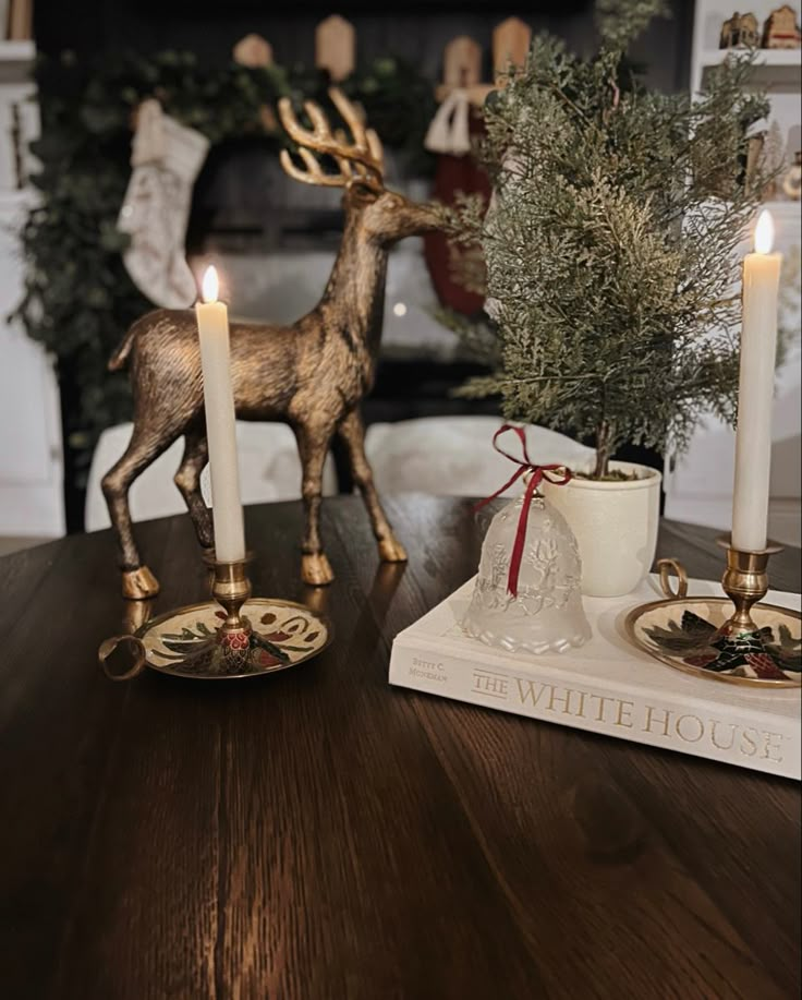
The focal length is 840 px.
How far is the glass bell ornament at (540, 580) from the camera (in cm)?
71.6
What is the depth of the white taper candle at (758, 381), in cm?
61.0
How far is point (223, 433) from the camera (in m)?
0.687
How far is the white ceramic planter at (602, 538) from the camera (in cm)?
83.9
